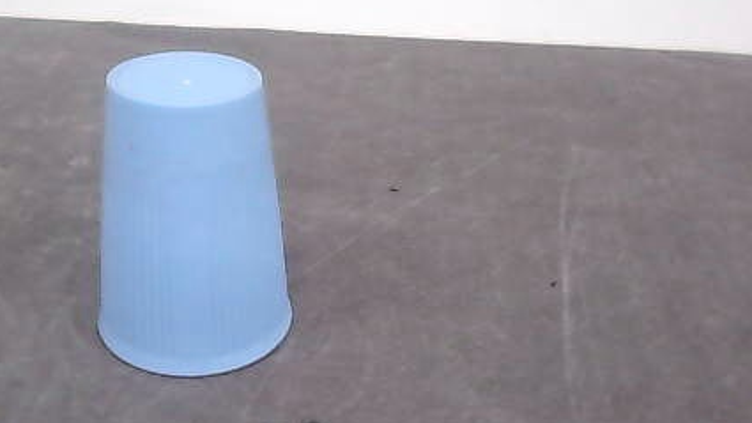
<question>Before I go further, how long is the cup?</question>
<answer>12.5 centimeters</answer>
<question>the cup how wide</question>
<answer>6.8 centimeters</answer>
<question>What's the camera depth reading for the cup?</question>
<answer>29.6 centimeters</answer>
